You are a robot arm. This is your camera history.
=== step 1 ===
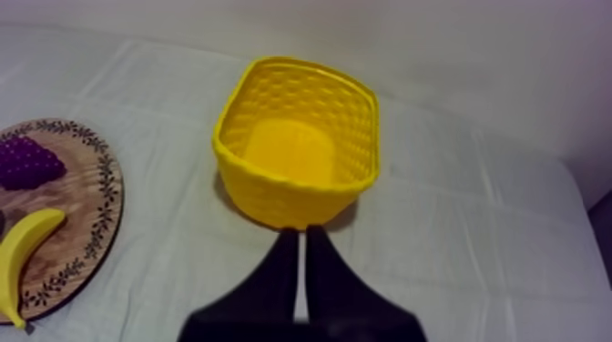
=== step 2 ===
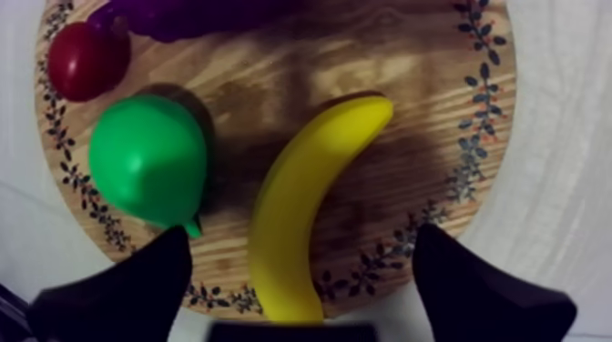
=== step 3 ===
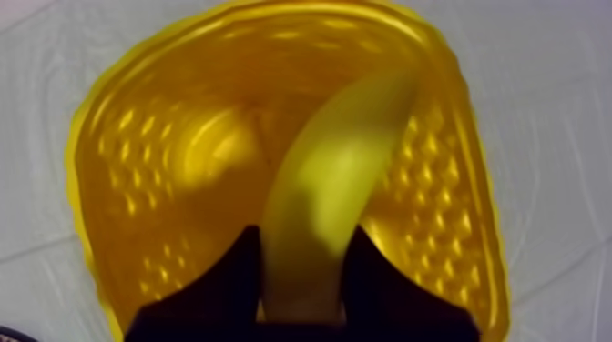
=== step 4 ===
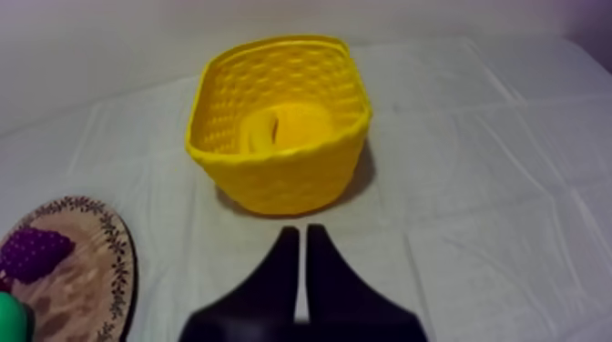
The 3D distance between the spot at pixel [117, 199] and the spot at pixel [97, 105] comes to 28 centimetres.
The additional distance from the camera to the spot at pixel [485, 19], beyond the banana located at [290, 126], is 12 centimetres.
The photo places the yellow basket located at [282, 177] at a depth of 31 centimetres.
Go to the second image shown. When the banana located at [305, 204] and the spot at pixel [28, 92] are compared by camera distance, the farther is the spot at pixel [28, 92].
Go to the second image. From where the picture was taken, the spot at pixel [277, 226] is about 17 centimetres away.
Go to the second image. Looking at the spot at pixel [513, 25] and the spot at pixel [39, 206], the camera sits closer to the spot at pixel [513, 25].
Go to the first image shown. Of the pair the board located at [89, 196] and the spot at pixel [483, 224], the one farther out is the spot at pixel [483, 224].
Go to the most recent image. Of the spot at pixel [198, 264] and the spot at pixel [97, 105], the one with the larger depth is the spot at pixel [97, 105].
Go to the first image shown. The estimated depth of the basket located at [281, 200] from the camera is 36 centimetres.
